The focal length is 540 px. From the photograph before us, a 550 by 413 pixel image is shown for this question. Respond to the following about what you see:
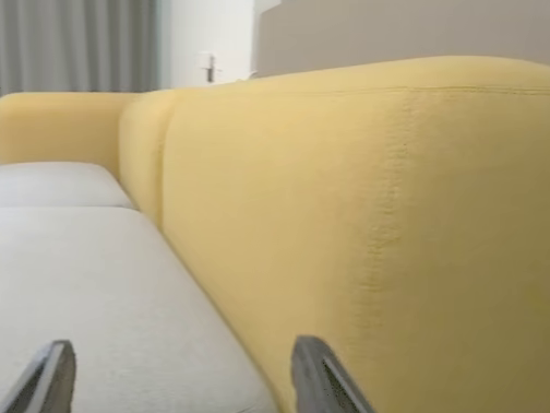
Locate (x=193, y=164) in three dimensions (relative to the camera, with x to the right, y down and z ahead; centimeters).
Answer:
(-17.1, -8.7, 115.0)

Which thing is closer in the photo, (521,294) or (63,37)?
(521,294)

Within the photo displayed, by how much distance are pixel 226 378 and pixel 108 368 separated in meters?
0.131

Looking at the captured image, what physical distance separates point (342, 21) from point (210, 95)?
0.313 meters

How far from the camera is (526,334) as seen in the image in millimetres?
550

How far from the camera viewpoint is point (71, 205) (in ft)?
4.700

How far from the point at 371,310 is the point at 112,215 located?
95.5 cm

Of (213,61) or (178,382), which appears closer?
(178,382)

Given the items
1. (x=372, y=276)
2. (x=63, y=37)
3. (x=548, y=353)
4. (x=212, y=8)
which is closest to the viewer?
(x=372, y=276)

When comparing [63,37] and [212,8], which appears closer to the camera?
[212,8]

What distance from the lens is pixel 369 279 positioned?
1.685 ft

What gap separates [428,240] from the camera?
1.649 ft

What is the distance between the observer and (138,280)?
2.724 feet

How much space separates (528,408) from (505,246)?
18.7cm

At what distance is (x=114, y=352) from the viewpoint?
1.882ft

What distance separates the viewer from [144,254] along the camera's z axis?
39.24 inches

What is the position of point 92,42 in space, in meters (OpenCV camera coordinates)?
(-1.111, -0.995, 3.356)

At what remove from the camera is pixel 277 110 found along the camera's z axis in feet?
2.476

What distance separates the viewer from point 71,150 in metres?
2.553

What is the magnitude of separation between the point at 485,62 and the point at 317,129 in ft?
0.535

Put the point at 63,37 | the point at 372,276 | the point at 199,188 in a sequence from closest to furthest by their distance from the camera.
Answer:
the point at 372,276, the point at 199,188, the point at 63,37

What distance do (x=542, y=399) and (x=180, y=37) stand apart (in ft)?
8.363

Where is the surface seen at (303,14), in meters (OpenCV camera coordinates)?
(0.060, -0.456, 1.449)
